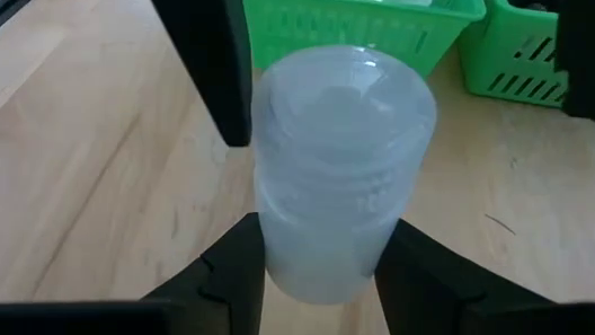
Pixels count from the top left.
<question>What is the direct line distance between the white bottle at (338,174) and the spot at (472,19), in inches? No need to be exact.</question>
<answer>Somewhere around 5in.</answer>
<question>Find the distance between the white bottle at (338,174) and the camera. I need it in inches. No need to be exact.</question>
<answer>Close to 2in.</answer>
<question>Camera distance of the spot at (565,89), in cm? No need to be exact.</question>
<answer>The depth is 19cm.</answer>
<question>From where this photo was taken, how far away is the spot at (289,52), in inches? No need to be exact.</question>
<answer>7in from the camera.</answer>
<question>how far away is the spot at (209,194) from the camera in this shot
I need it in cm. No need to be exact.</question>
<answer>I'd say 15cm.</answer>
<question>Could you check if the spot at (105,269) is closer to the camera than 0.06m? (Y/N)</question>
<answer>N.</answer>
